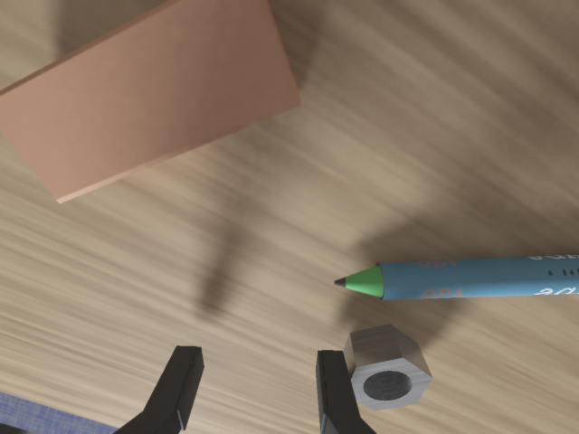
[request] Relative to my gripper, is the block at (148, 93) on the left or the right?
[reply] Left
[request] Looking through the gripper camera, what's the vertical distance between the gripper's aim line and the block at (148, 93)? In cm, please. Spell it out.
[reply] Eleven centimetres up
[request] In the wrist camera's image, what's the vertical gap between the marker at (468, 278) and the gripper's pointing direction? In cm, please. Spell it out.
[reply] Five centimetres up
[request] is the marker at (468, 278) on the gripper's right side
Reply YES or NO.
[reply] YES
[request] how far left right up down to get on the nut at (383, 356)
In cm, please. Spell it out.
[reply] Five centimetres to the right, one centimetre up
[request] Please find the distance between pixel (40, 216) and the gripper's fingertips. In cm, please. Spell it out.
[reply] Ten centimetres
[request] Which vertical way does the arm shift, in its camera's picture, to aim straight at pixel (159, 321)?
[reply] Up
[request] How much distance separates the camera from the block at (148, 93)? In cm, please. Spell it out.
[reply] Six centimetres
